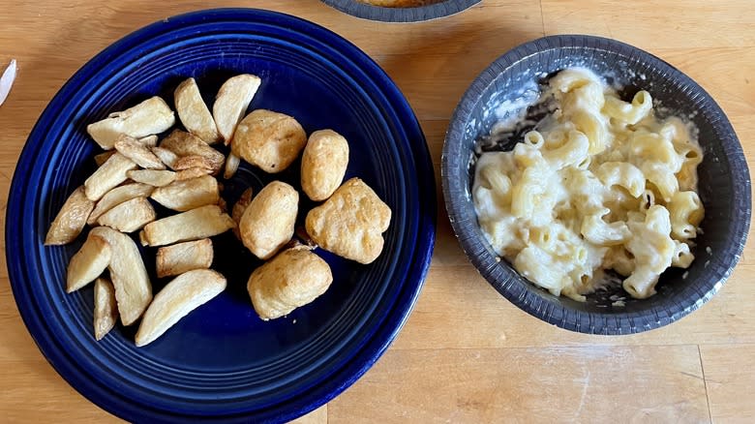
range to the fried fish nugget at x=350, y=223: 21 inches.
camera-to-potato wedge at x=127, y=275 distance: 21 inches.
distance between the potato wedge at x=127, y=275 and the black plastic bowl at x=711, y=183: 14 inches.
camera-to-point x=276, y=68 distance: 23 inches.
